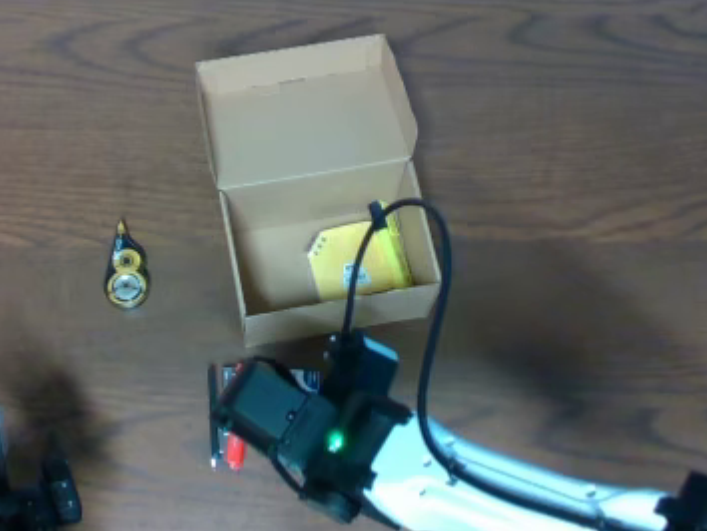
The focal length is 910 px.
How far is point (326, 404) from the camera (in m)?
0.649
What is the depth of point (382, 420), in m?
0.587
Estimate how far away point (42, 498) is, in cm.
72.8
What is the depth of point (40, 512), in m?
0.736
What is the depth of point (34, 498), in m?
0.727
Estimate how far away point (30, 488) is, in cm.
72.1
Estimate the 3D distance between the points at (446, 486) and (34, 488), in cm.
35.0
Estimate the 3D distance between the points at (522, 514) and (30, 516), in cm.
41.6
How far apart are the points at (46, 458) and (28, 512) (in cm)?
4.5
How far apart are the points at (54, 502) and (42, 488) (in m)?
0.040
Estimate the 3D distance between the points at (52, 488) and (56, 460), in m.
0.025
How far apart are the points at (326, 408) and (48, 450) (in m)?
0.260
